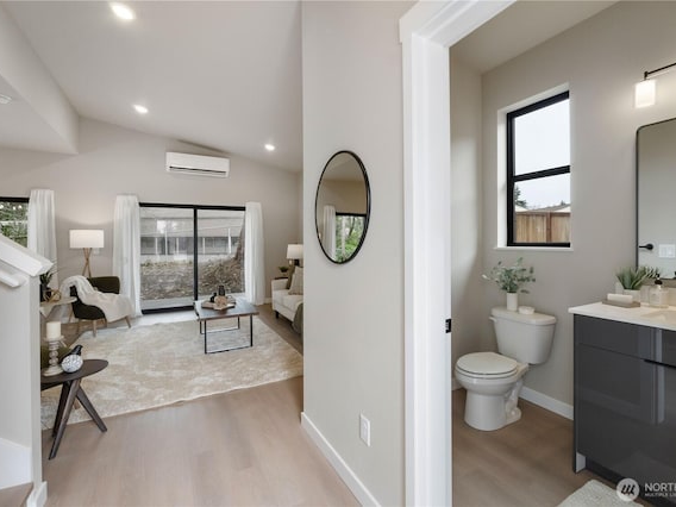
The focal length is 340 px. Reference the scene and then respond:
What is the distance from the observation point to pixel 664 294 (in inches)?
67.5

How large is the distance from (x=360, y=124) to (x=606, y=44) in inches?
66.3

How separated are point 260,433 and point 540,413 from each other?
76.5 inches

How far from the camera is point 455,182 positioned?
2.62m

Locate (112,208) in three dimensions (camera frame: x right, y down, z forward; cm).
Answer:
(-364, -72, 550)

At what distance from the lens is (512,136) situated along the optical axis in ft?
8.80

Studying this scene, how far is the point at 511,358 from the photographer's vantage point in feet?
7.54

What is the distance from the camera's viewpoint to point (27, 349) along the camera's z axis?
5.05 feet

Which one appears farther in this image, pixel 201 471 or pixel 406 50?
pixel 201 471

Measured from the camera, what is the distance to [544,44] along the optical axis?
90.9 inches

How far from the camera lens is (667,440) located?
1.39 meters

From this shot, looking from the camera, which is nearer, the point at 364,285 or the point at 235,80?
the point at 364,285

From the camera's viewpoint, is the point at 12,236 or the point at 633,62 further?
the point at 12,236

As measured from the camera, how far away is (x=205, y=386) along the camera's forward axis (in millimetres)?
2911

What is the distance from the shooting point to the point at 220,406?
258 centimetres

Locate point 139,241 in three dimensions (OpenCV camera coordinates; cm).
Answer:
(-332, -21, 572)

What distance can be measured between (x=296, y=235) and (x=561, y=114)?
5.29 meters

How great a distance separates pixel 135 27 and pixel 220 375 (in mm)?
3127

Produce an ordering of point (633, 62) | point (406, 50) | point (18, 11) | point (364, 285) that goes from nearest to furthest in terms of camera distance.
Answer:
point (406, 50)
point (364, 285)
point (633, 62)
point (18, 11)

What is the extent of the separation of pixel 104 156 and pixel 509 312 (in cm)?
616

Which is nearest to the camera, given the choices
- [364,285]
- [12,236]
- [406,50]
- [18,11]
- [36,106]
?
[406,50]

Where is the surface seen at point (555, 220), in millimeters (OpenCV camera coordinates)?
(1568, -236, 2385)

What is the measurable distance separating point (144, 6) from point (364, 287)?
2795 millimetres
